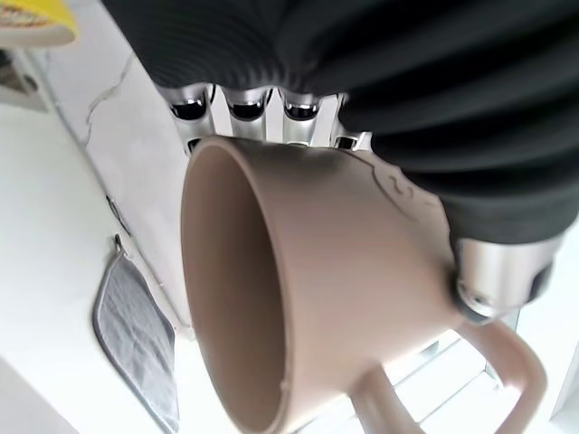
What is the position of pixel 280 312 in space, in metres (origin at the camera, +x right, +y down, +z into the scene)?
(-0.007, 0.041, 0.144)

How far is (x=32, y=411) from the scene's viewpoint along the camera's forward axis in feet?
0.639

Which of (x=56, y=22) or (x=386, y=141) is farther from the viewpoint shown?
(x=56, y=22)

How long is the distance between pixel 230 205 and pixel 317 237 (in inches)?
2.98

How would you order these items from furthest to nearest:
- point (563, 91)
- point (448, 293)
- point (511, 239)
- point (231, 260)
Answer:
point (231, 260)
point (448, 293)
point (511, 239)
point (563, 91)

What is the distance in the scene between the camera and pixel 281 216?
74 mm

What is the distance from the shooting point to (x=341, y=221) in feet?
0.269

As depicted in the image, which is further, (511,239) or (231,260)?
(231,260)

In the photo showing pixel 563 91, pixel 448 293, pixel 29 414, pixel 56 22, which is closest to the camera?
pixel 563 91

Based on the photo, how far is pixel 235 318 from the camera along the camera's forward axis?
14.1 centimetres

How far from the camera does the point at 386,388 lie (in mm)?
79

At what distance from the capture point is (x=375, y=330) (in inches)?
3.08

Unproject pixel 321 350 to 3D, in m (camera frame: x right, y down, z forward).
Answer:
(0.007, 0.030, 0.070)

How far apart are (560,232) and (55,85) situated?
2.549ft

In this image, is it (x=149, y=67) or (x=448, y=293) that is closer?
(x=149, y=67)

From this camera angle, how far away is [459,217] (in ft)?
0.216

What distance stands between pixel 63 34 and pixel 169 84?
1.240ft

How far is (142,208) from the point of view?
0.699 meters

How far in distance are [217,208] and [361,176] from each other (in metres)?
0.074

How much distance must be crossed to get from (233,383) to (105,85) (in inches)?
27.65

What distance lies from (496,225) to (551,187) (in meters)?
0.013

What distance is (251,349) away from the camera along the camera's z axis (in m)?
0.131

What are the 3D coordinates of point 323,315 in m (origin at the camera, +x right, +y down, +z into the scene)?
(0.007, 0.021, 0.071)
